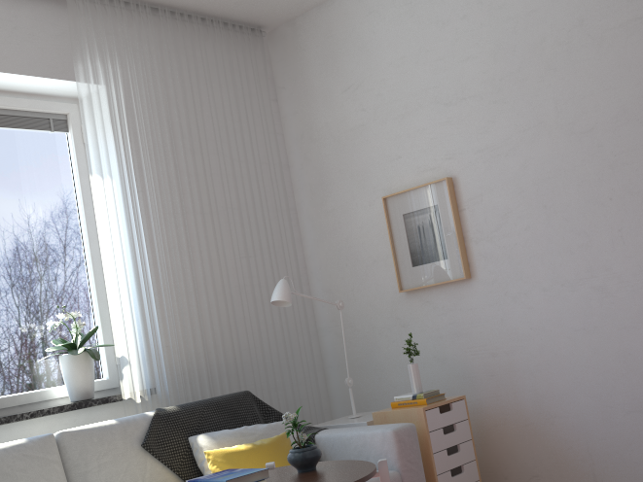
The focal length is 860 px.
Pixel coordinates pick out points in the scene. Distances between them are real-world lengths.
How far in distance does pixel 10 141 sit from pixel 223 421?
1678 mm

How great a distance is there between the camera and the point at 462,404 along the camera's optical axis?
4063 millimetres

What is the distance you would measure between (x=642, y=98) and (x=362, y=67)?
5.27 ft

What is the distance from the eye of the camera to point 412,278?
4.52 m

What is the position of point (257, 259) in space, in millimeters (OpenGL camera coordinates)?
(-351, -104, -4736)

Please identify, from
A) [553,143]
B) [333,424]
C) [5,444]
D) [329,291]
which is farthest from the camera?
[329,291]

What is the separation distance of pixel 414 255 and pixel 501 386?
0.81 metres

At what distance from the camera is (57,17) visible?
13.8ft

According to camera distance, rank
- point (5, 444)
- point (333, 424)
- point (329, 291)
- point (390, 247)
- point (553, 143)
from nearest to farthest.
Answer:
1. point (5, 444)
2. point (553, 143)
3. point (333, 424)
4. point (390, 247)
5. point (329, 291)

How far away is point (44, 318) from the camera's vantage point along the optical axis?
4101 mm

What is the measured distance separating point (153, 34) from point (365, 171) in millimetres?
1333

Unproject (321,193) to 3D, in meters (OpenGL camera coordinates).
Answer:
(0.00, 0.27, -5.00)

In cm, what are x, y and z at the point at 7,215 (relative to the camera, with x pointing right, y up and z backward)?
(-147, 12, -407)

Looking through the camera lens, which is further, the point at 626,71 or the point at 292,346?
the point at 292,346

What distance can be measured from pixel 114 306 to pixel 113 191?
0.55m

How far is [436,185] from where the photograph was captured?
4.40m

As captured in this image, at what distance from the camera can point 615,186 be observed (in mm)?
3806

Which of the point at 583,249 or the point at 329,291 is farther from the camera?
the point at 329,291

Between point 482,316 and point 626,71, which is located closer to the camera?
point 626,71

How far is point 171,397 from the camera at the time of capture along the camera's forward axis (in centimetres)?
414

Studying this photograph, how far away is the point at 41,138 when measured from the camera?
4291 millimetres

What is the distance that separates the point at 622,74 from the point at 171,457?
2561 millimetres

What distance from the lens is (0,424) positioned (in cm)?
355
